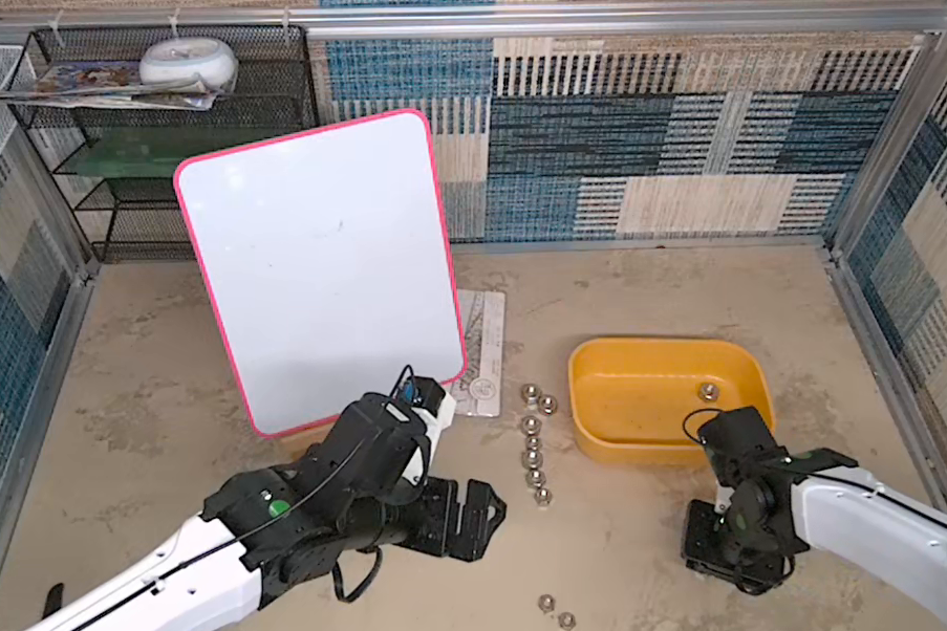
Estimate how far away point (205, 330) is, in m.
0.884
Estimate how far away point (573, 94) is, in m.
1.071
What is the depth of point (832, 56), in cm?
102.9
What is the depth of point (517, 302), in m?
1.160
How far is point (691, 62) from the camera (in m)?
1.038
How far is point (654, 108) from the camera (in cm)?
109.4
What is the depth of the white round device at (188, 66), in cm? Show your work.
Real size ≈ 11.3 cm
Endpoints: (140, 66), (237, 66)
Size in the image = 237 − 140 = 97 px
Focal length ≈ 800 px
Distance from the camera = focal length × real size / size in the image = 800 × 11.3 / 97 = 93.2 cm
